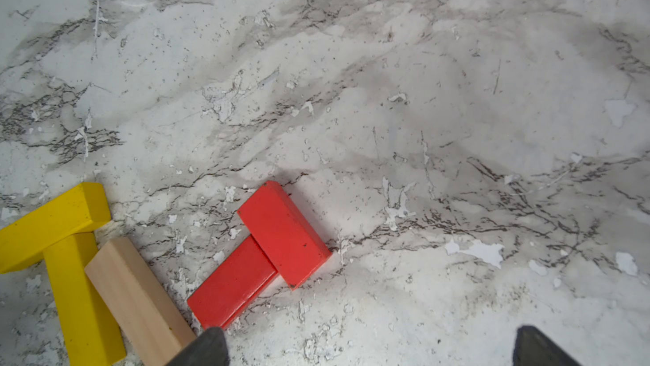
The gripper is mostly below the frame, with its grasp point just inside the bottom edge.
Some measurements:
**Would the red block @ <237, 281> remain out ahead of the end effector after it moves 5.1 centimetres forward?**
yes

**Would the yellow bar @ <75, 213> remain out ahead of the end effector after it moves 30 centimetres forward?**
no

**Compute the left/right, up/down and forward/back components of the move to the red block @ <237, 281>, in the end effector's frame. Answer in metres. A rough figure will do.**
In the end effector's own frame, reaching the red block @ <237, 281> takes a move of 0.08 metres left, 0.05 metres down and 0.08 metres forward.

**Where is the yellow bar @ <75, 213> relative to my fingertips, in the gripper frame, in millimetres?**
It's 211 millimetres left, 31 millimetres down and 118 millimetres forward.

